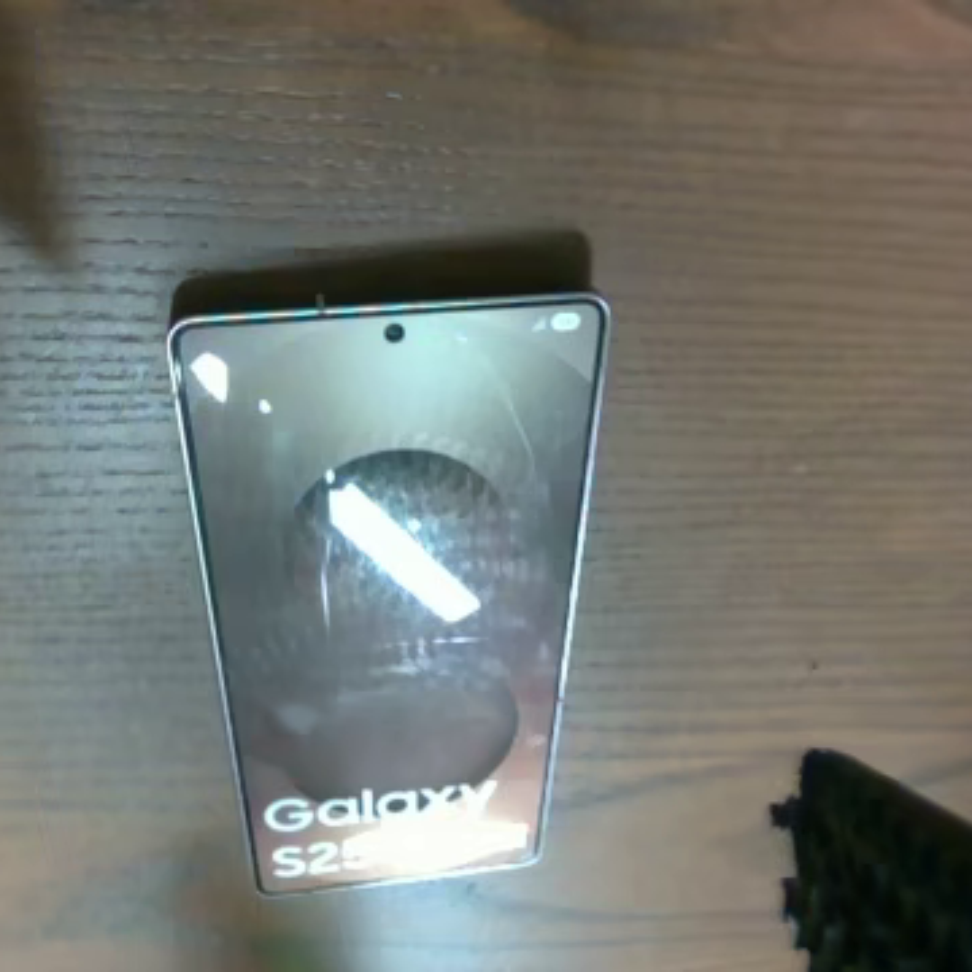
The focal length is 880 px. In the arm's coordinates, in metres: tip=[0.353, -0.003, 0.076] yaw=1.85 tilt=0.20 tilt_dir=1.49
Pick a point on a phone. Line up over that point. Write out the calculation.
Phone: pixel (390, 422)
Where the gripper would land: (303, 459)
Offset right in the image ≈ 0.016 m
Offset up in the image ≈ 0.007 m
Image right, in the arm's axes = (cos(yaw), sin(yaw)) = (cos(1.85), sin(1.85)) = (-0.276, 0.961)
Image up, in the arm's axes = (-sin(yaw), cos(yaw)) = (-0.961, -0.276)
Move = offset right × image right + offset up × image up = 0.016 × (-0.276, 0.961) + 0.007 × (-0.961, -0.276) = (-0.011, 0.013) m
Goal = tip + move = (0.353, -0.003) + (-0.011, 0.013) = (0.342, 0.010) m
Length of the move = √((-0.011)² + 0.013²) = 0.017 m
Lined up before the move (within 0.02 m)? 0.017 < 0.02, so yes
